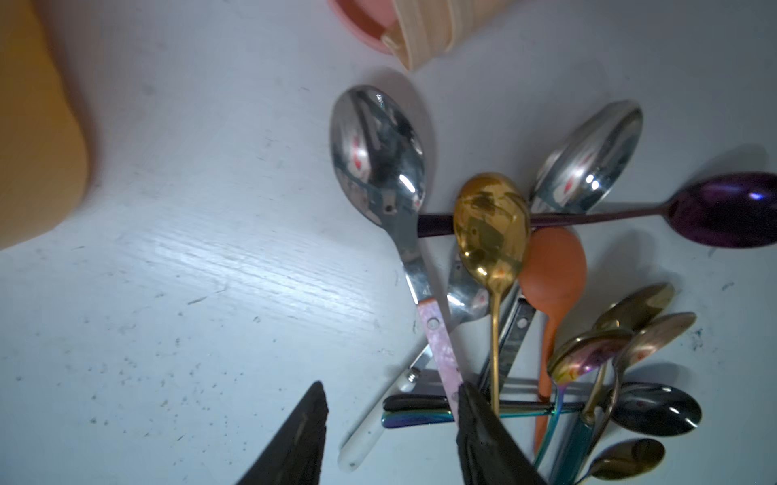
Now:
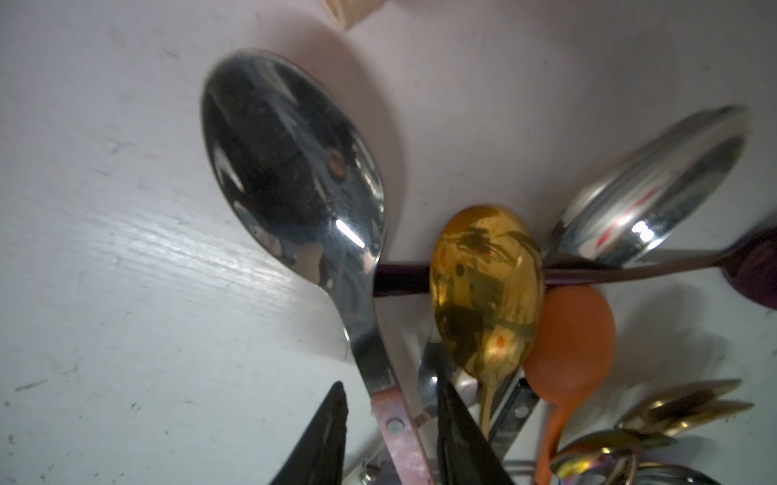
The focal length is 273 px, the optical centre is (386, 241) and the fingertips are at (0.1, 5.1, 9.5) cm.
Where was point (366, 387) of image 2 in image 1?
[414, 295]
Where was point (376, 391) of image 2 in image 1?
[420, 299]
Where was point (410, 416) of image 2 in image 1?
[443, 318]
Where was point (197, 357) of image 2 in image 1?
[300, 283]
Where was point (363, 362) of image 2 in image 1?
[412, 276]
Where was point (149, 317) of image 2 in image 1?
[273, 252]
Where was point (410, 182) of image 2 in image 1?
[439, 161]
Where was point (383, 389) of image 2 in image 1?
[425, 297]
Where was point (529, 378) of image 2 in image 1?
[526, 296]
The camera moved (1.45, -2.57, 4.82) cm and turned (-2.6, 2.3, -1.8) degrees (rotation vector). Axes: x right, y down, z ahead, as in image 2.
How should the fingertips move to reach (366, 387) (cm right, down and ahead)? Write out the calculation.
In image 1: (414, 295)
Lens distortion: small
With the camera's turn undone = (414, 295) rotated by (2.6, -2.3, 1.8) degrees = (401, 283)
Disparity in y = 283 - 387 = -104 px
Pixels from centre = 283 - 241 = 42 px
Depth = (focal length * move down - pixels from centre * move ahead) / disparity = (273 * (-2.57) - 42 * 4.82) / (-104) = (-701.61 - 202.44) / (-104) = -904.05 / (-104) = 8.7 cm
Right of the camera ~ -0.6 cm
Down from the camera ~ 4.3 cm
Offset = (right, down, depth) - fingertips = (-0.6, 4.3, 8.7) - (0.1, 5.1, 9.5) = (-0.7, -0.8, -0.8) cm
Would closing now pinch that exact spot? maybe
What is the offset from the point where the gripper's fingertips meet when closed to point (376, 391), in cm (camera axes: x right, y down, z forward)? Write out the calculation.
In image 1: (420, 299)
Lens distortion: small
With the camera's turn undone = (420, 299) rotated by (2.6, -2.3, 1.8) degrees = (407, 287)
Disparity in y = 287 - 391 = -104 px
Pixels from centre = 287 - 241 = 46 px
Depth = (focal length * move down - pixels from centre * move ahead) / disparity = (273 * (-2.57) - 46 * 4.82) / (-104) = (-701.61 - 221.72) / (-104) = -923.33 / (-104) = 8.9 cm
Right of the camera ~ -0.3 cm
Down from the camera ~ 4.6 cm
Offset = (right, down, depth) - fingertips = (-0.3, 4.6, 8.9) - (0.1, 5.1, 9.5) = (-0.4, -0.5, -0.6) cm
Would closing now pinch that exact spot? yes
